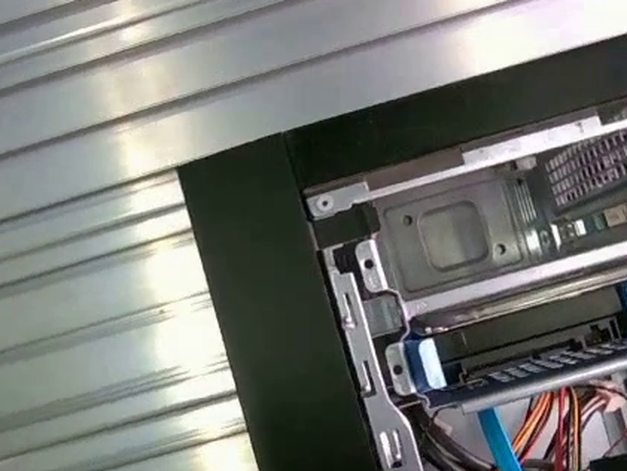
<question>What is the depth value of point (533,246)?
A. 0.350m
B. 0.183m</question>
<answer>A. 0.350m</answer>
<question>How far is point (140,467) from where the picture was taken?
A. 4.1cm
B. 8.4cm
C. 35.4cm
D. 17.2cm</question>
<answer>C. 35.4cm</answer>
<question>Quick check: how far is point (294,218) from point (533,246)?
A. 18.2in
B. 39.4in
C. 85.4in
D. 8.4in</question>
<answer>D. 8.4in</answer>
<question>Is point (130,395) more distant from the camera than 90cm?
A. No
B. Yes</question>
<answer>A. No</answer>
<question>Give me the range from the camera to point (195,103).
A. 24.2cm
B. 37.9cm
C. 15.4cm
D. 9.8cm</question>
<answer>B. 37.9cm</answer>
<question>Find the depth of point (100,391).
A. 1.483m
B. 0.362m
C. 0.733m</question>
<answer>B. 0.362m</answer>
